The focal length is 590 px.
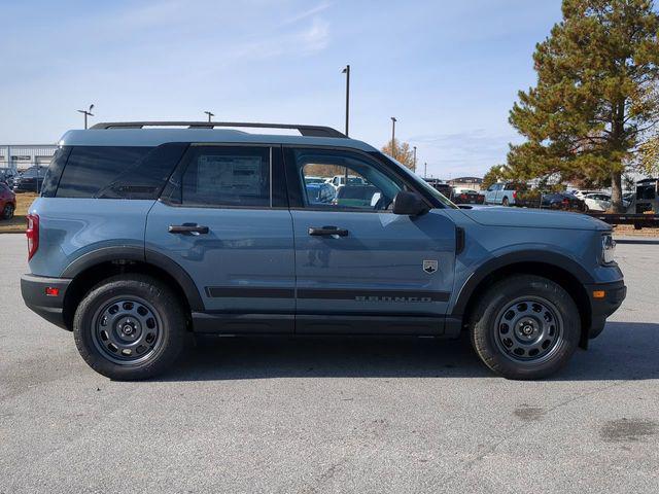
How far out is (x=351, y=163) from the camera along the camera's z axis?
187 inches

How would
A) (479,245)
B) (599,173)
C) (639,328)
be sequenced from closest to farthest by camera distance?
(479,245) < (639,328) < (599,173)

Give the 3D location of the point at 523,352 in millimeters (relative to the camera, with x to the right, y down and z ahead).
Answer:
(1543, 839, 4707)

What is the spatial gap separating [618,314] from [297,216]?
465 cm

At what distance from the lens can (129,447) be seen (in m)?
3.45

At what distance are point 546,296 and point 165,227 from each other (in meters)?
2.98

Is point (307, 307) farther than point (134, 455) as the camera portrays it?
Yes

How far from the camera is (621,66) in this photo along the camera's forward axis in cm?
2398

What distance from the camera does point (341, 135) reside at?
4.92m

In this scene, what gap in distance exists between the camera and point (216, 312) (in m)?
4.59

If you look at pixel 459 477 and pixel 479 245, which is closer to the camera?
pixel 459 477

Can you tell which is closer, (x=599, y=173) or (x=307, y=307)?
(x=307, y=307)

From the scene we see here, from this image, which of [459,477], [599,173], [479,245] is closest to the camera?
[459,477]

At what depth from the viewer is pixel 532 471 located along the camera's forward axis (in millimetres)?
3182

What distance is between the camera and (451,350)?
556 cm

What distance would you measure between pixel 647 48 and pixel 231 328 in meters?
23.6

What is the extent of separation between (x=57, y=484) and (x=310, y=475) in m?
1.29

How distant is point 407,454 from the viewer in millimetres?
3377

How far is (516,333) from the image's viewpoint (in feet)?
15.3

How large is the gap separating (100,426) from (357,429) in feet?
5.33

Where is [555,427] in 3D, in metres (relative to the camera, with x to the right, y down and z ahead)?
(1.44, 1.15, 3.78)

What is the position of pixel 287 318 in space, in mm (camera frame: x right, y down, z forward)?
(-324, 555, 4594)

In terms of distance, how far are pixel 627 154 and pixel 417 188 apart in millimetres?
22298
